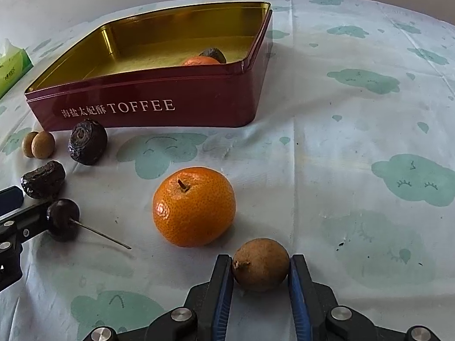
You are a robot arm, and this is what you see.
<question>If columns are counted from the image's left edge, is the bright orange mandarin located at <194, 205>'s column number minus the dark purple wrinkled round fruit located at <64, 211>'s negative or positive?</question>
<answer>Positive.</answer>
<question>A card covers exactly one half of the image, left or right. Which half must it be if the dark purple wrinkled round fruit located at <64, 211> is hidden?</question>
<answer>Left.</answer>
